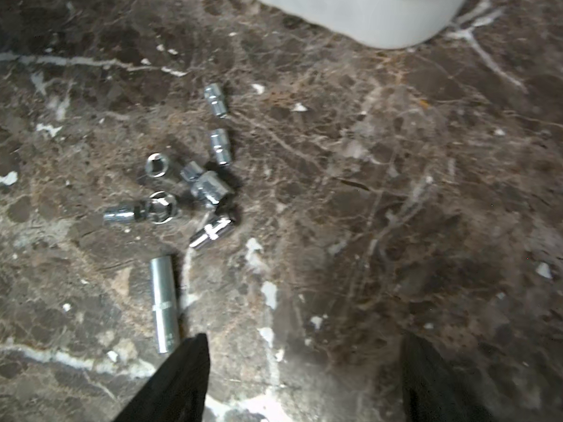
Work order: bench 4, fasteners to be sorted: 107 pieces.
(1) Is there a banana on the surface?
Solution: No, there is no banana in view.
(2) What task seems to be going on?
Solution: A gripper seems to be about to pick up small metal pieces scattered on a stone-patterned surface.
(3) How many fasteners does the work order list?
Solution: The work order lists 107 pieces to be sorted.
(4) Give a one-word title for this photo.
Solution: Sockets
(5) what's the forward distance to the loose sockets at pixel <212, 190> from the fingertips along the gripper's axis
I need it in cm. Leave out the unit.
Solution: 8.3
